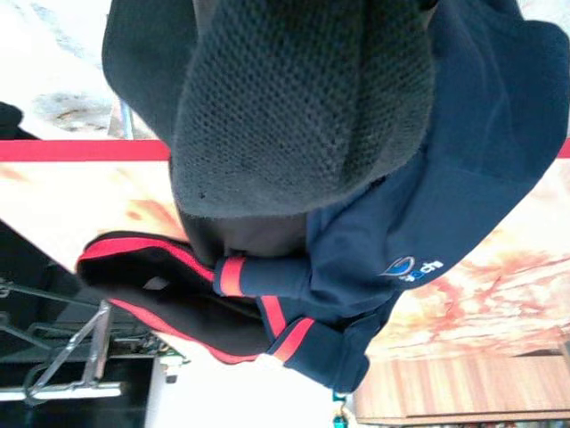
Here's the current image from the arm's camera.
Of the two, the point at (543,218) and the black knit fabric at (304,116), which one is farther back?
It's the point at (543,218).
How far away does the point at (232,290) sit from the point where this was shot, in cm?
27.9 cm from the camera.
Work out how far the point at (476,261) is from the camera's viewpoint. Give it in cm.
Roughly 39.9 cm from the viewpoint.
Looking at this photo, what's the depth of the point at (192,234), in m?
Looks like 0.260 m.
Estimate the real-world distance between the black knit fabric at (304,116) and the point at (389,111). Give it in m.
Just about 0.020 m.
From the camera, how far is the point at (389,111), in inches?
3.1 in or so.
